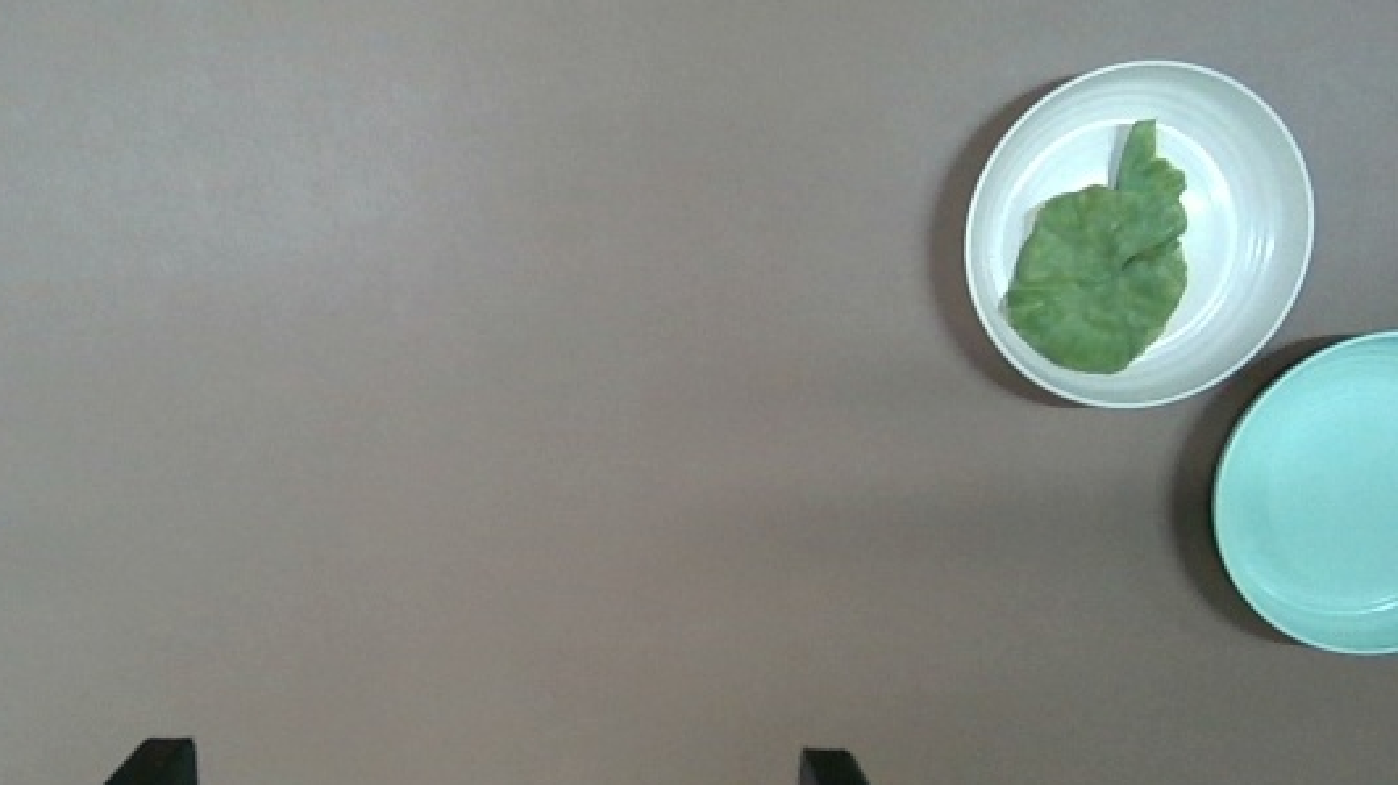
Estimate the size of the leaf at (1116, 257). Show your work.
Physical size: about 11.2 cm
Edge pixels: (1025, 336), (1179, 204)
Apparent size = sqrt((1179 - 1025)^2 + (336 - 204)^2) = 203 px
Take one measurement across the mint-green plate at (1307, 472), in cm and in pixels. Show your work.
Physical size: about 17.3 cm
Edge pixels: (1305, 362), (1305, 641)
Apparent size = 641 - 362 = 279 px
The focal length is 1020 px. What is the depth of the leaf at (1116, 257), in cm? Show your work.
Depth = focal length * physical size / apparent size = 1020 * 11.2 / 203 = 56.3 cm
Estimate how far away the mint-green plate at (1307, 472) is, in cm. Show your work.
Depth = focal length * physical size / apparent size = 1020 * 17.3 / 279 = 63.2 cm
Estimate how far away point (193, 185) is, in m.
0.619
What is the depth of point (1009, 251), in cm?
60.1
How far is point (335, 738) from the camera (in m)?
0.674
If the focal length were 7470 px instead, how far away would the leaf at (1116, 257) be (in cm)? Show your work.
Depth = focal length * physical size / apparent size = 7470 * 11.2 / 203 = 412.1 cm
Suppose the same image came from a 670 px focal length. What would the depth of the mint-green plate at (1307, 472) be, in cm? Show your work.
Depth = focal length * physical size / apparent size = 670 * 17.3 / 279 = 41.5 cm
